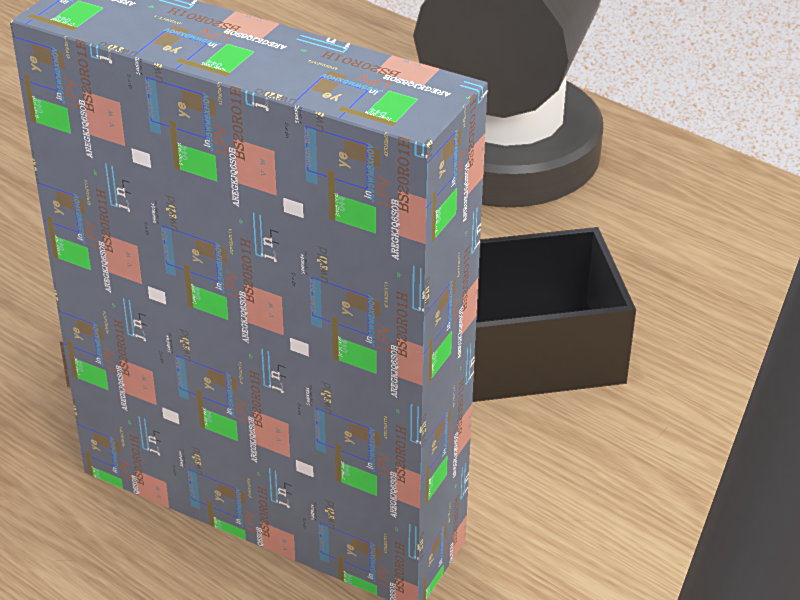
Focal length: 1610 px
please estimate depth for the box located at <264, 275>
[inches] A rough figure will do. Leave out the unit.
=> 29
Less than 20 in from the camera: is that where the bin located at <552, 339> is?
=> no
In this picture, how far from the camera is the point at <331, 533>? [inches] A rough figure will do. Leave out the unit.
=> 33
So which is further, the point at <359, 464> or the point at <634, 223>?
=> point at <634, 223>
